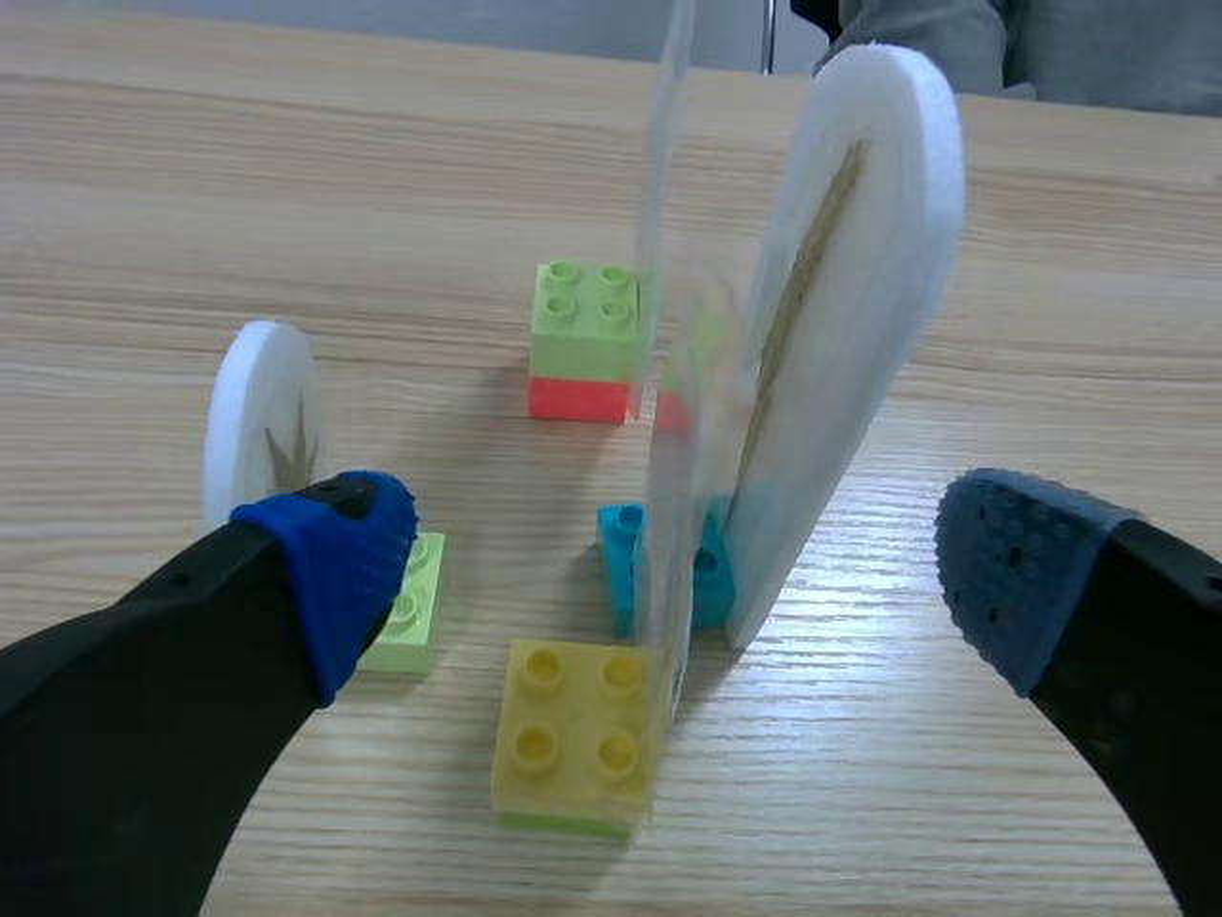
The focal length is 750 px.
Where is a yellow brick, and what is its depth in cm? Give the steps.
Location: (575, 759)
Opposite edges: (569, 817), (582, 644)
Apparent size = √((582 - 569)² + (817 - 644)²) = 173 px
True size ≈ 3.7 cm
Distance = focal length × true size / apparent size = 750 × 3.7 / 173 = 16.0 cm
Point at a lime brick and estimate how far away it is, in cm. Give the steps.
Location: (587, 319)
Opposite edges: (582, 379), (591, 267)
Apparent size = √((591 - 582)² + (379 - 267)²) = 112 px
True size ≈ 3.5 cm
Distance = focal length × true size / apparent size = 750 × 3.5 / 112 = 23.4 cm
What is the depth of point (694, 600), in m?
0.193
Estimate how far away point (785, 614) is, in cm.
21.8
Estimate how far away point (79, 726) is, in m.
0.063
